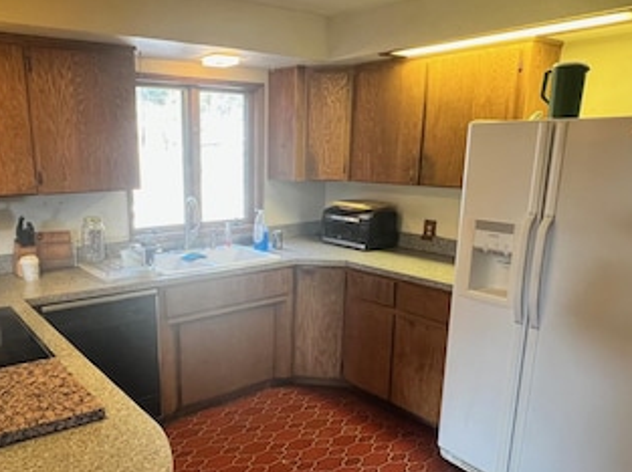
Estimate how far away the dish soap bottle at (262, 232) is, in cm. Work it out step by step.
Opposite edges: (261, 207), (261, 251)
Physical size ≈ 29.3 cm
Size in pixels = 251 − 207 = 44 px
Focal length ≈ 520 px
Distance = focal length × physical size ÷ size in pixels = 520 × 29.3 ÷ 44 = 346.3 cm
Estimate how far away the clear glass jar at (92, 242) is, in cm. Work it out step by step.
Opposite edges: (93, 216), (94, 263)
Physical size ≈ 27.0 cm
Size in pixels = √((94 − 93)² + (263 − 216)²) = 47 px
Distance = focal length × physical size ÷ size in pixels = 520 × 27.0 ÷ 47 = 298.7 cm
